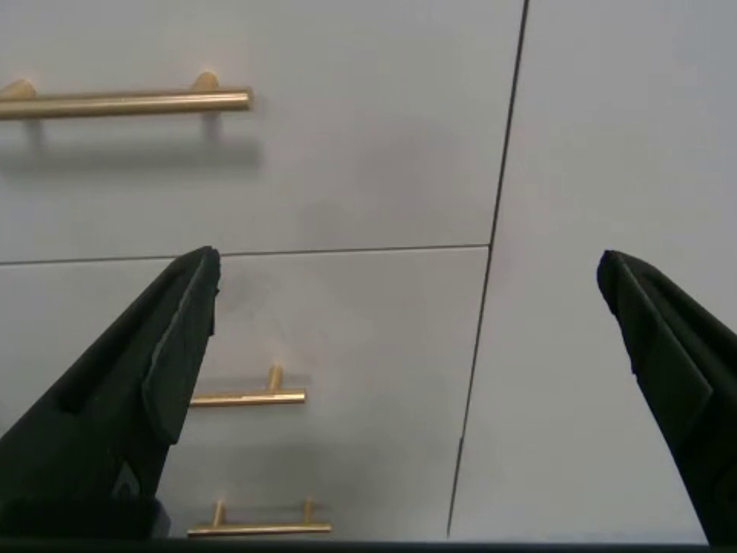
- am i right that the drawer fronts near (269, 183) is further from camera than the point at (286, 519)
- no
- Assess if the point at (550, 123) is at a larger distance from the camera than the point at (66, 323).
- no
- Range to the point at (177, 169)? Roughly is fine. Don't use digits.
- twenty-nine centimetres
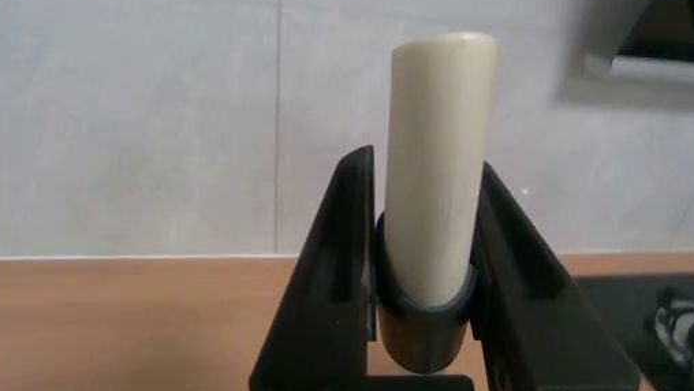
- Assess if the point at (566, 168) is at a larger distance from the camera than the point at (129, 75).
- yes
- Range to the point at (551, 123)? Roughly is fine. Don't use digits.
- seventy-six centimetres
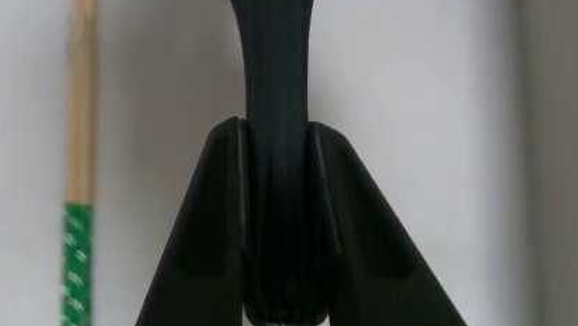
- Assess if the point at (449, 137) is at a larger distance from the camera than the point at (268, 198).
- yes
- Range to the point at (547, 30)? Roughly is fine. Don't use digits.
- twenty-three centimetres
